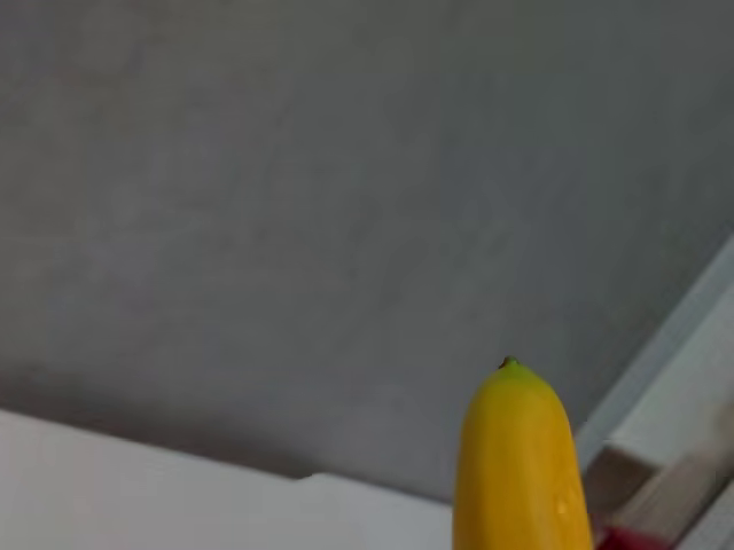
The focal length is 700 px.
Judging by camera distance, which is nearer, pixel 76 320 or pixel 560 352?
pixel 76 320

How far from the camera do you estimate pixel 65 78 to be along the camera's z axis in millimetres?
419

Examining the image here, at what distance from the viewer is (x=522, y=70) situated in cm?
57.8

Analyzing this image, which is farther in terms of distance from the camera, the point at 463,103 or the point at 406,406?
the point at 406,406

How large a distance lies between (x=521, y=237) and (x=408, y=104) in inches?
7.17

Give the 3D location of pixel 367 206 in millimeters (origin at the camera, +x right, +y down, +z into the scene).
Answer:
(7, -60, 588)

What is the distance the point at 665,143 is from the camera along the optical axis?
648 mm

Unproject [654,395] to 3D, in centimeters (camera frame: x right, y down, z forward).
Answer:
(37.5, 15.0, 89.6)

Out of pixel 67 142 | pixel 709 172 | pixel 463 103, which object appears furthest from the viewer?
pixel 709 172

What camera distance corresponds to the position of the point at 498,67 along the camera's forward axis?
57.0 centimetres

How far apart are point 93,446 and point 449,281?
0.34 metres

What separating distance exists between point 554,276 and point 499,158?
149 millimetres

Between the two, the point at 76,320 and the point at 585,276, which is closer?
the point at 76,320

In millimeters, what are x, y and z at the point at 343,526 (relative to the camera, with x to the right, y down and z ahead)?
(-15, 233, 657)

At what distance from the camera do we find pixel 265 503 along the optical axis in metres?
0.60

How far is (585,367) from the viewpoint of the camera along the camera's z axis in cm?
79.3

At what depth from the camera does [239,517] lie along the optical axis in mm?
559

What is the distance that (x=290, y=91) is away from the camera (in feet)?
1.64

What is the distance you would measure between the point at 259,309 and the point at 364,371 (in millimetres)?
145

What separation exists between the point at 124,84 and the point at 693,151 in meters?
0.51

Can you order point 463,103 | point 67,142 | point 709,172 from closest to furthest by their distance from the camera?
point 67,142 < point 463,103 < point 709,172

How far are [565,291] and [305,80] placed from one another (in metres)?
0.36

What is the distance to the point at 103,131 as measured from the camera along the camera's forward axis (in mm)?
444
